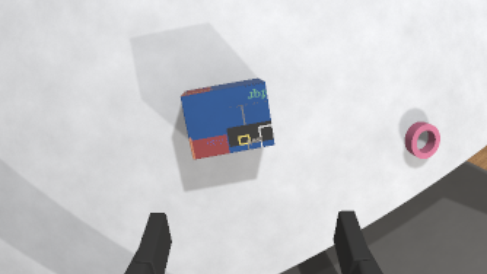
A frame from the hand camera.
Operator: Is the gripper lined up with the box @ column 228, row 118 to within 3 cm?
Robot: no
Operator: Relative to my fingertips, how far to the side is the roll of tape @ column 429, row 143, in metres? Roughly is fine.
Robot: 0.25 m to the right
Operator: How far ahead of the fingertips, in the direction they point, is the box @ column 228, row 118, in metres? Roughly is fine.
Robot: 0.20 m
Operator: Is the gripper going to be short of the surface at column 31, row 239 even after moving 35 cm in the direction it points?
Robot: no
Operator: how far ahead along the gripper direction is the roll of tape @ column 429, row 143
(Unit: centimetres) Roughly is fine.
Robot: 26 cm
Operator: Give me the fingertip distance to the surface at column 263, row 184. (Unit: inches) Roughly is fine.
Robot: 11 in
